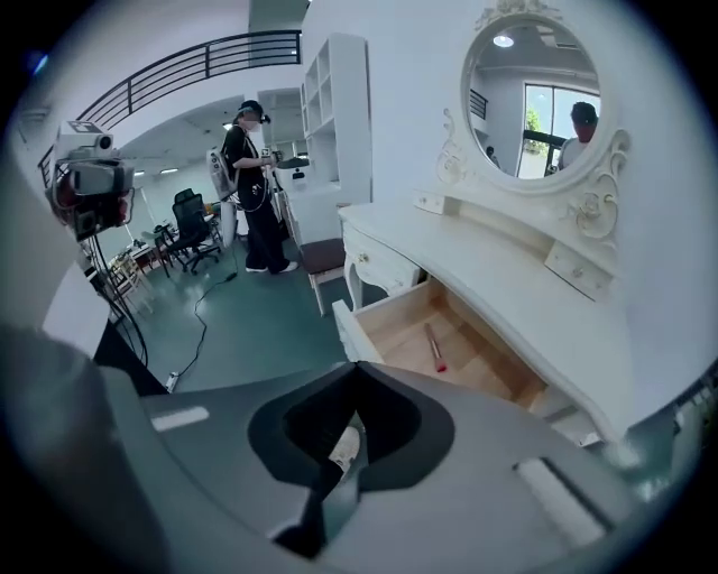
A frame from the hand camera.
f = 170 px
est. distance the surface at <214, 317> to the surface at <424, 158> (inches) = 75.1
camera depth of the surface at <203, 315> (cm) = 124.1
